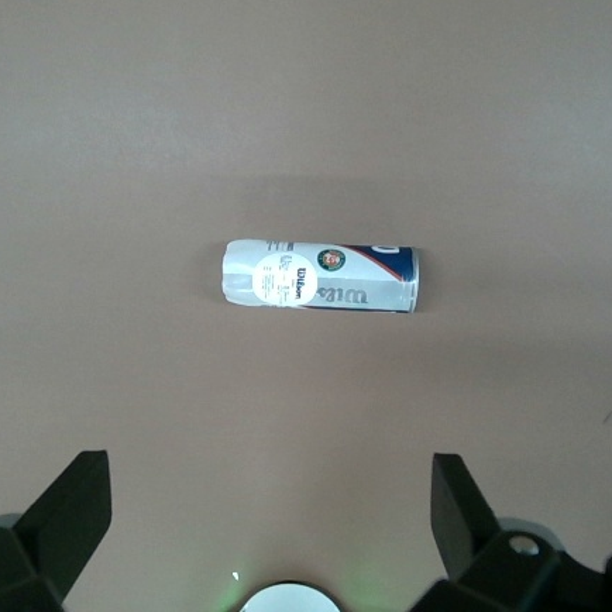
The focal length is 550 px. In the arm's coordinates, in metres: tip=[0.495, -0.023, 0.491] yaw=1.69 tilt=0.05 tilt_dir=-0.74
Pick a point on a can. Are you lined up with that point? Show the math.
Can: pixel (292, 274)
Going straight down, the gripper lands at: (310, 291)
Gap right in the picture ≈ -0.018 m
Gap up in the picture ≈ 0.018 m
Picture right, in the arm's axes = (cos(yaw), sin(yaw)) = (cos(1.69), sin(1.69)) = (-0.119, 0.993)
Picture up, in the arm's axes = (-sin(yaw), cos(yaw)) = (-0.993, -0.119)
Move = gap right × picture right + gap up × picture up = -0.018 × (-0.119, 0.993) + 0.018 × (-0.993, -0.119) = (-0.016, -0.020) m
Target = tip + move = (0.495, -0.023) + (-0.016, -0.020) = (0.479, -0.043) m
Length of the move = √((-0.016)² + (-0.020)²) = 0.026 m
Lined up (within 0.02 m)? 0.026 ≥ 0.02, so no
